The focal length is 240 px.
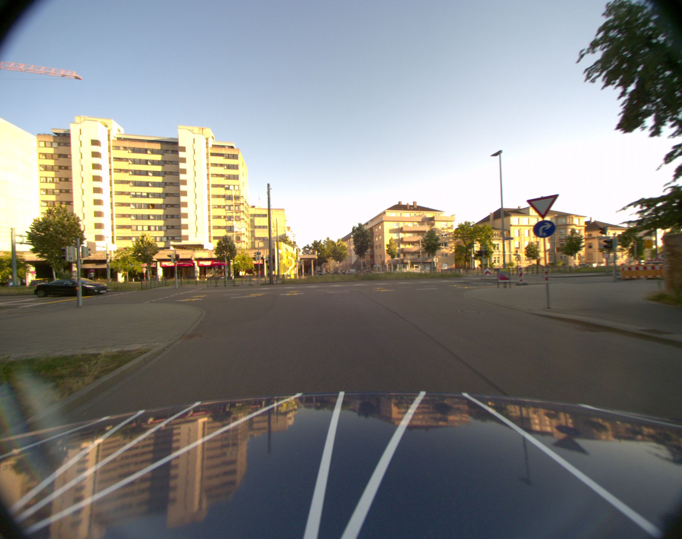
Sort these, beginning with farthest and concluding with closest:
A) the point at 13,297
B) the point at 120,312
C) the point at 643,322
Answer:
the point at 13,297 > the point at 120,312 > the point at 643,322

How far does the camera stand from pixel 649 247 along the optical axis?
17.7 metres

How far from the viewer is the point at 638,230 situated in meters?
7.78

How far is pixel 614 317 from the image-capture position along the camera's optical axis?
6.79 m

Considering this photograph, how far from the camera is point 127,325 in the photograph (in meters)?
7.86

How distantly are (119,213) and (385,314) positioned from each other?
7723 centimetres

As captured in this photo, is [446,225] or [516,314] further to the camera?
[446,225]

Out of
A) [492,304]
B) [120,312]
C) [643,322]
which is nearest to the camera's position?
[643,322]

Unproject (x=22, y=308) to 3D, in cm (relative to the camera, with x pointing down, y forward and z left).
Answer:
(197, 1309, 1747)

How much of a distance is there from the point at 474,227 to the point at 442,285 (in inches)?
2079

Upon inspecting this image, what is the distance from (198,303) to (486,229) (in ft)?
223

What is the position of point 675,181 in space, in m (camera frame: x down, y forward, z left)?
(-2.64, 7.02, -9.77)

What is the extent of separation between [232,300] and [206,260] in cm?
4529

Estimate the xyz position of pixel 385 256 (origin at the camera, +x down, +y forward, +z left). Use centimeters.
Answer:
(-410, 6278, -1118)

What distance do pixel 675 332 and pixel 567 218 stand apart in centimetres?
9320

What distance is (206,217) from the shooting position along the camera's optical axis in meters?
61.5

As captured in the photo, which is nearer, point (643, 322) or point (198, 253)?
point (643, 322)

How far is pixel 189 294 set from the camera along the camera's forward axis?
58.9 ft

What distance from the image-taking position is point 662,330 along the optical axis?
5.32m

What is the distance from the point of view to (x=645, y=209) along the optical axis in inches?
304

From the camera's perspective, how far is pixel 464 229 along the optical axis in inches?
2553

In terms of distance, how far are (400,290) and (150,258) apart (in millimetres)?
34799

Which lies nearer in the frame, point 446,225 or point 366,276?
point 366,276
